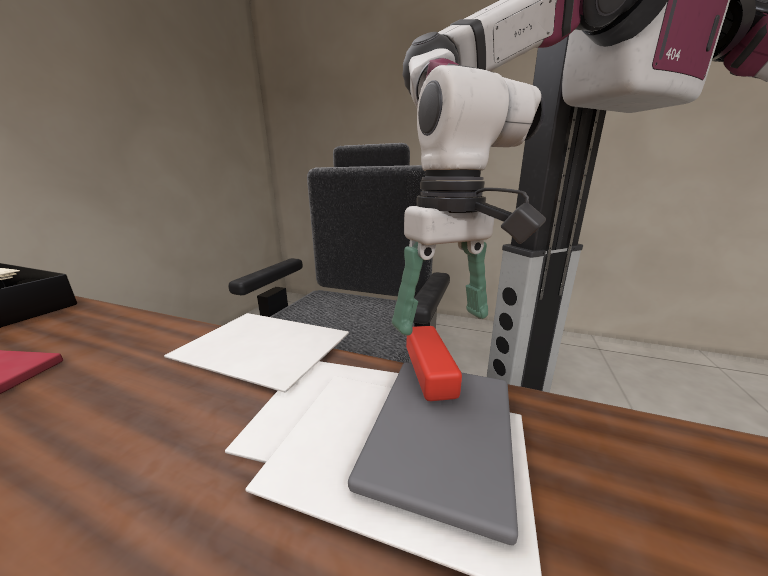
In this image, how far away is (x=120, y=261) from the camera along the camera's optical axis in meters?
1.636

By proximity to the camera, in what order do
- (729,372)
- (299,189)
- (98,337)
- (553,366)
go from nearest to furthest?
1. (98,337)
2. (553,366)
3. (729,372)
4. (299,189)

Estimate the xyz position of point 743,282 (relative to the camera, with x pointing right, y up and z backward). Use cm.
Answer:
(208.8, 3.2, -175.1)

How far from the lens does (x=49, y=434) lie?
0.392 meters

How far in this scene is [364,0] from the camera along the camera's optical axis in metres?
1.956

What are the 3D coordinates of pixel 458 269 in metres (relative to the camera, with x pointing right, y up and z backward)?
(0.572, 0.142, -2.315)

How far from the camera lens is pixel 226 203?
222.5 centimetres

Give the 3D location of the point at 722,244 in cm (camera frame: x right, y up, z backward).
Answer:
(194.2, 25.0, -172.9)

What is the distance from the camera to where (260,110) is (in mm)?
2426

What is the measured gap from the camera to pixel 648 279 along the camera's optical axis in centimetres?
190.8

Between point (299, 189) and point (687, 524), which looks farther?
point (299, 189)

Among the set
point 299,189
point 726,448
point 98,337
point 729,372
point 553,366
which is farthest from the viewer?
point 299,189

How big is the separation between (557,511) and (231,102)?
9.001 ft

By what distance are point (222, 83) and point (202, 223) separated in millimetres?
981

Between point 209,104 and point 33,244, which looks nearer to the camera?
point 33,244

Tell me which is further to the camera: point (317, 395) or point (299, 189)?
point (299, 189)

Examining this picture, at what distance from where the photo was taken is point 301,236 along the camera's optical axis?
2722 mm

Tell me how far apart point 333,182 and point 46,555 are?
113.5 cm

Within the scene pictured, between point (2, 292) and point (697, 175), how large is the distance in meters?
2.846

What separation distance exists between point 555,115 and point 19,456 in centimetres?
106.7

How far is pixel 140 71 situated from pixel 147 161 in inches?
18.05

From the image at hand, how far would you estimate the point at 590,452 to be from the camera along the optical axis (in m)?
0.359

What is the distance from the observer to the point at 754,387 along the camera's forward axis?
159.4cm
